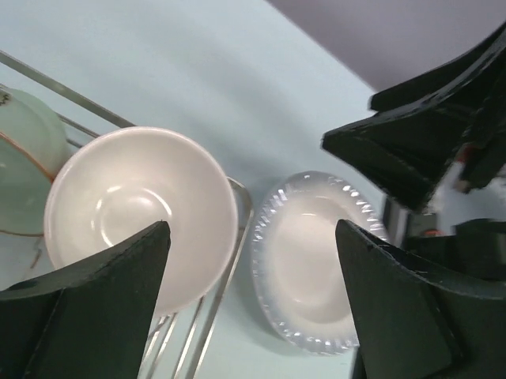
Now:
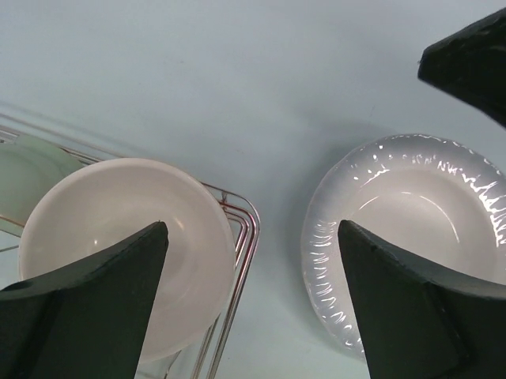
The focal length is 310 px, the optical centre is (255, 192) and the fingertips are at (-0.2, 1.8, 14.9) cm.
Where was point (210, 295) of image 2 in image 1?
[211, 261]
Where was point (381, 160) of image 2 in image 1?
[300, 187]
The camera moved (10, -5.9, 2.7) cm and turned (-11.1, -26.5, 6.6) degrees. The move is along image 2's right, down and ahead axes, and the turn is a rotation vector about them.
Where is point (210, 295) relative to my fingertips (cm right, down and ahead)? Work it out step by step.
Same point in image 1: (211, 261)
Lens distortion: small
With the camera's turn undone = (211, 261) rotated by (11.1, 26.5, -6.6) degrees = (363, 197)
Shift in x = 363 - 210 = 153 px
Pixels from centre = 363 - 255 = 108 px
Depth = (focal length × move right - pixels from centre × move ahead) / shift = (310 × 10 - 108 × 2.7) / 153 = (3100 - 291.6) / 153 = 2808.4 / 153 = 18.4 cm
Right of the camera = (x - centre x) × depth / focal length = (210 - 255) × 18.4 / 310 = -2.7 cm
Down from the camera = (y - centre y) × depth / focal length = (295 - 192) × 18.4 / 310 = 6.1 cm
From the fingertips = (right, down, depth) - fingertips = (-2.7, 6.1, 18.4) - (-0.2, 1.8, 14.9) = (-2.5, 4.3, 3.5) cm
Would the fingertips close on that exact spot? no
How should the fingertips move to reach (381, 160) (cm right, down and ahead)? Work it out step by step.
Same point in image 1: (300, 187)
Lens distortion: small
With the camera's turn undone = (300, 187) rotated by (11.1, 26.5, -6.6) degrees = (469, 101)
Shift in x = 469 - 381 = 88 px
Pixels from centre = 469 - 255 = 214 px
Depth = (focal length × move right - pixels from centre × move ahead) / shift = (310 × 10 - 214 × 2.7) / 88 = (3100 - 577.8) / 88 = 2522.2 / 88 = 28.7 cm
Right of the camera = (x - centre x) × depth / focal length = (381 - 255) × 28.7 / 310 = 11.7 cm
Down from the camera = (y - centre y) × depth / focal length = (160 - 192) × 28.7 / 310 = -3.0 cm
From the fingertips = (right, down, depth) - fingertips = (11.7, -3.0, 28.7) - (-0.2, 1.8, 14.9) = (11.9, -4.8, 13.8) cm
Would the fingertips close on that exact spot? no
